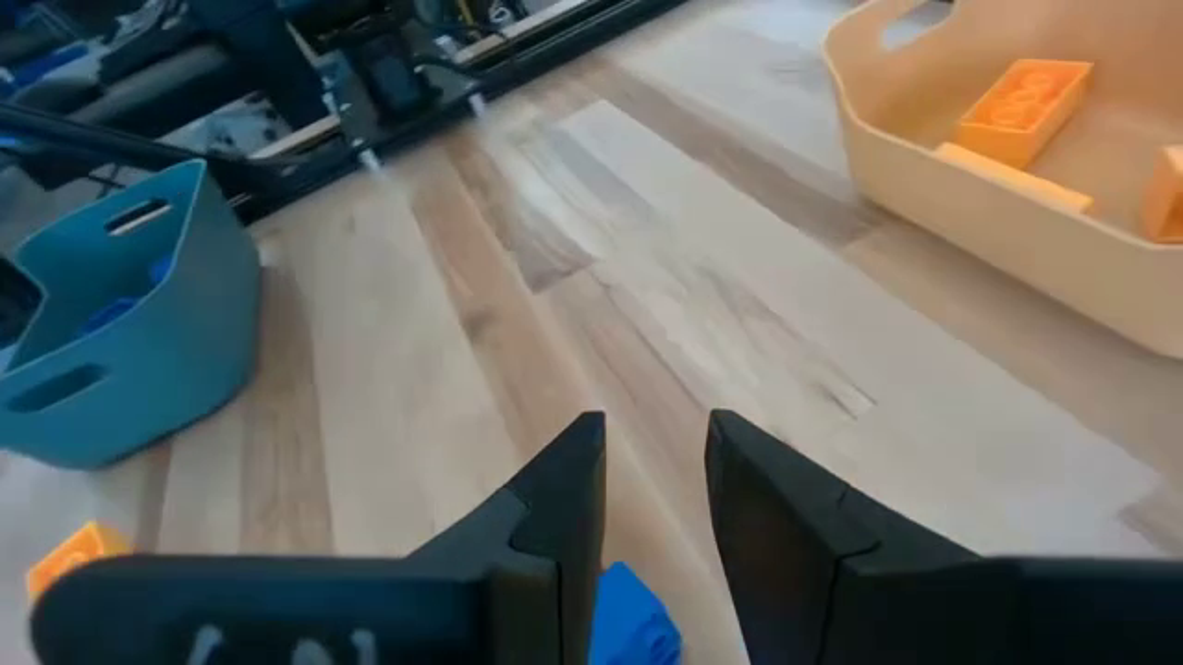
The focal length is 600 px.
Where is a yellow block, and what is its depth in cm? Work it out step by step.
Position in the image: (1021, 111)
Endpoints: (998, 80), (1056, 132)
Span in the image = √((1056 − 998)² + (132 − 80)²) = 78 px
Physical span ≈ 3.7 cm
Depth = focal length × physical span ÷ span in the image = 600 × 3.7 ÷ 78 = 28.5 cm
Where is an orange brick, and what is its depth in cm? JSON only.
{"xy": [100, 538], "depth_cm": 26.9}
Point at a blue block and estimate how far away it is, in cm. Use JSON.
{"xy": [634, 630], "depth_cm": 16.6}
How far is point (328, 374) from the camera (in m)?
0.339
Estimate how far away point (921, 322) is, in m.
0.243
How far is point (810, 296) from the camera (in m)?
0.271
